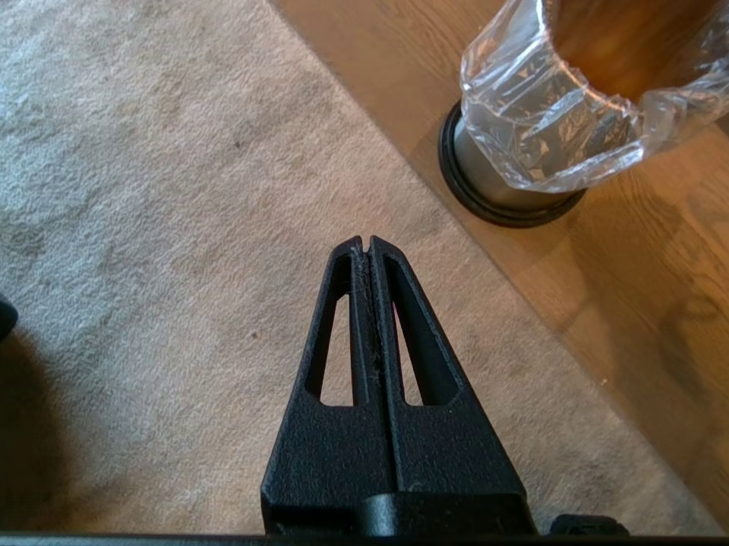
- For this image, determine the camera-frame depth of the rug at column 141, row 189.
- roughly 704 millimeters
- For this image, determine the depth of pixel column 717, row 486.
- roughly 720 millimeters
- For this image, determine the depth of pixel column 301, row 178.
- roughly 734 millimeters
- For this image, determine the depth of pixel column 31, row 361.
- roughly 641 millimeters
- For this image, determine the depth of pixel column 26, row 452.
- roughly 619 millimeters
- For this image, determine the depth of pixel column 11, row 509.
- roughly 604 millimeters
